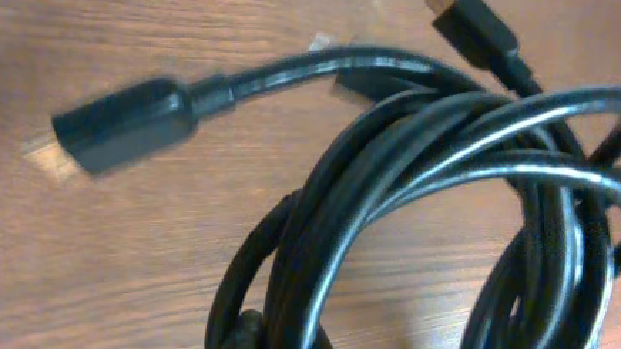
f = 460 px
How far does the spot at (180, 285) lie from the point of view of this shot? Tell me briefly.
Looking through the camera, the spot at (180, 285) is about 26.3cm away.
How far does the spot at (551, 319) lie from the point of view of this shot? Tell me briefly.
Looking through the camera, the spot at (551, 319) is about 12.1cm away.
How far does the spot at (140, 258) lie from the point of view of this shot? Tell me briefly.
Looking through the camera, the spot at (140, 258) is about 25.4cm away.
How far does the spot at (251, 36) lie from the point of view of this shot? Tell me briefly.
Looking through the camera, the spot at (251, 36) is about 30.5cm away.
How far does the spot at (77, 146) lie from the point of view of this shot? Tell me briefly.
Looking through the camera, the spot at (77, 146) is about 11.7cm away.
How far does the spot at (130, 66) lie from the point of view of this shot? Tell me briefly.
Looking through the camera, the spot at (130, 66) is about 26.5cm away.
